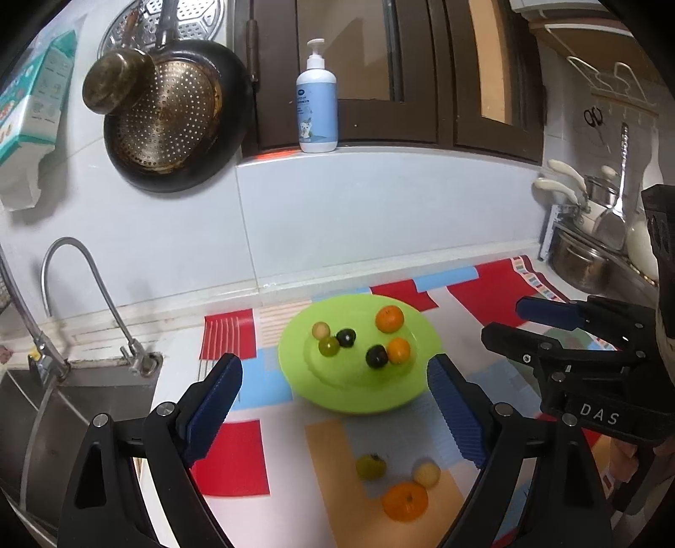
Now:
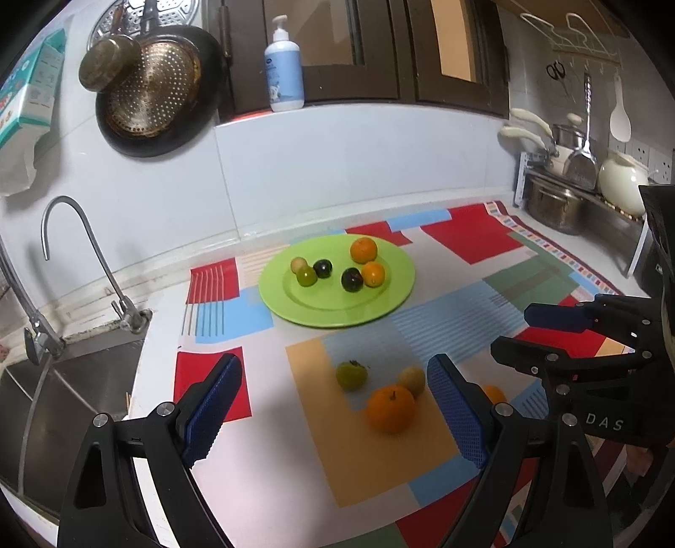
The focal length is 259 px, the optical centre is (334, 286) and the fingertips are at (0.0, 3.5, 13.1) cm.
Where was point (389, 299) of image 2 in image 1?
[413, 382]
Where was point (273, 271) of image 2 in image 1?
[293, 335]
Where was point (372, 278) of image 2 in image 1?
[397, 357]
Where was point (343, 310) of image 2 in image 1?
[366, 392]
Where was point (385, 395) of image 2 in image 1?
[403, 494]
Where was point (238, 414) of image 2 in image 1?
[256, 489]
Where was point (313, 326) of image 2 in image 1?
[335, 410]
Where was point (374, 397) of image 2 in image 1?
[391, 493]
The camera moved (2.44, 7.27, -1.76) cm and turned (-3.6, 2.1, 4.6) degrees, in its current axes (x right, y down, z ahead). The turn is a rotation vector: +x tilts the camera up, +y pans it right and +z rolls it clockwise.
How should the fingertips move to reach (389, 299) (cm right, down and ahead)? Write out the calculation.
Match in image 1: (413, 382)
Lens distortion: too large to triangulate
Depth by eye ≈ 31.0 cm
Right of the camera = (x - centre x) · depth / focal length = (389 - 334) · 31.0 / 259 = 6.6 cm
Down from the camera = (y - centre y) · depth / focal length = (299 - 286) · 31.0 / 259 = 1.6 cm
From the fingertips = (right, down, depth) - fingertips = (6.6, 1.6, 31.0) - (0.0, 3.5, 13.1) = (6.6, -1.9, 17.9) cm
Between the fingers? no
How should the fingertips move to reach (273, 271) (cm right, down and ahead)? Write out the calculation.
Match in image 1: (293, 335)
Lens distortion: small
With the camera's turn undone = (293, 335) rotated by (3.6, -2.1, -4.6) degrees = (287, 322)
Shift in y = 322 - 271 = 51 px
Pixels from centre = 322 - 286 = 36 px
Depth = (focal length · move down - pixels from centre · move ahead) / shift = (259 · 7.27 - 36 · (-1.76)) / 51 = (1882.93 - (-63.36)) / 51 = 1946.29 / 51 = 38.2 cm
Right of the camera ≈ -9.1 cm
Down from the camera ≈ -2.2 cm
From the fingertips = (right, down, depth) - fingertips = (-9.1, -2.2, 38.2) - (0.0, 3.5, 13.1) = (-9.1, -5.7, 25.1) cm
Between the fingers? no
